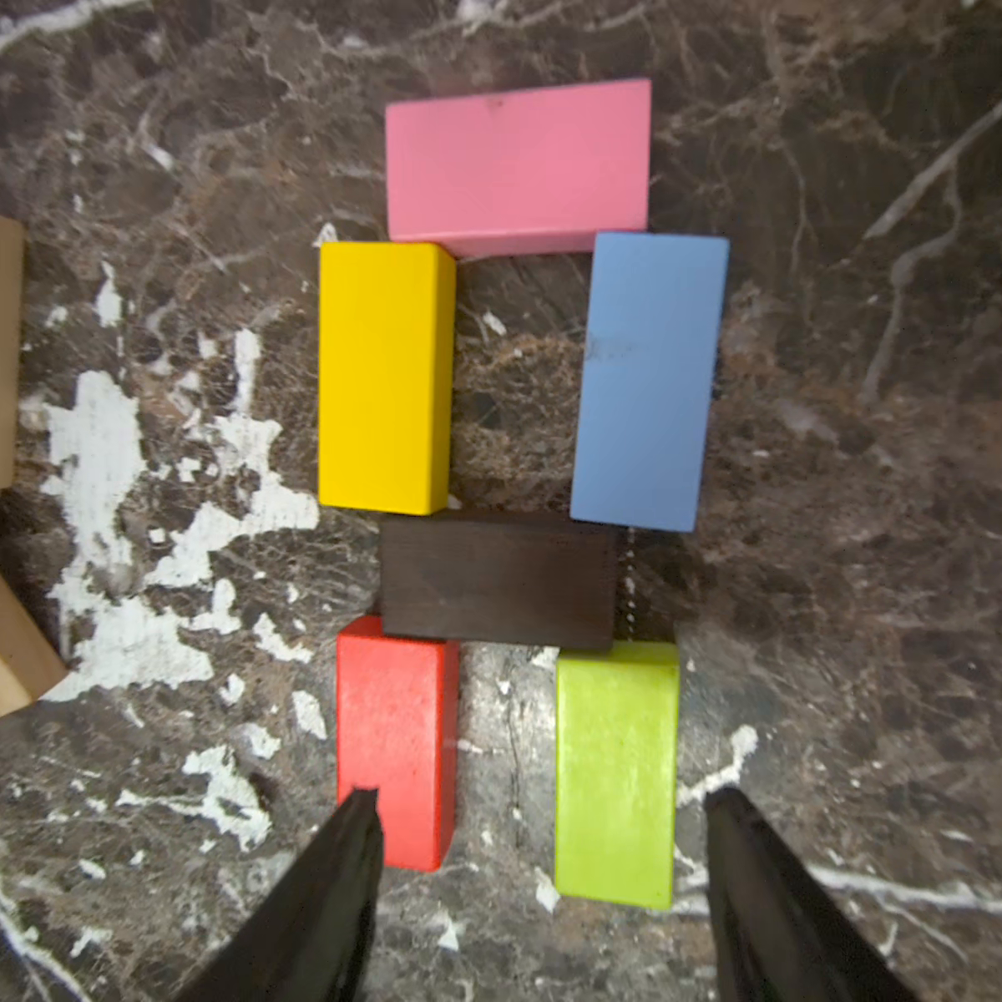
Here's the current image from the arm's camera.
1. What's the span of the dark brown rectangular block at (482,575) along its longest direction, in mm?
59
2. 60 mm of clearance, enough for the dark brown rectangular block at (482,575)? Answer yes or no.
Yes.
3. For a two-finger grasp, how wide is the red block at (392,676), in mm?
32
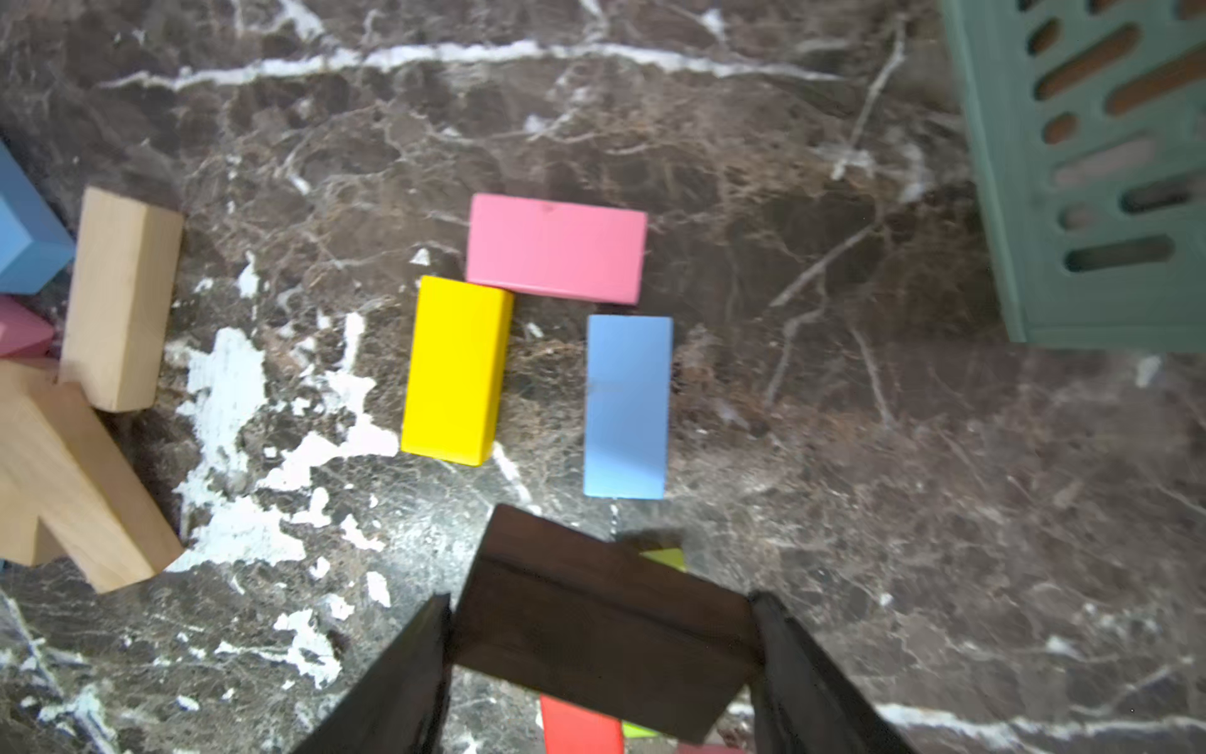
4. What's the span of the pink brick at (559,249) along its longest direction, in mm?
60
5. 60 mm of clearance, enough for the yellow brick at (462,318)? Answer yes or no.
Yes.
